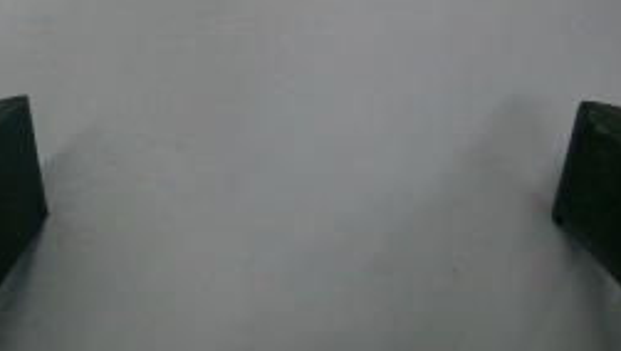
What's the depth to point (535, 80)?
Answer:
11.4 cm.
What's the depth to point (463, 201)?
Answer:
10.3 cm.
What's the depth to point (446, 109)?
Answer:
11.0 cm.
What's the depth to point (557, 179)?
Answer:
10.7 cm.
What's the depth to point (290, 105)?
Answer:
10.6 cm.
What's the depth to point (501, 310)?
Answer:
9.7 cm.
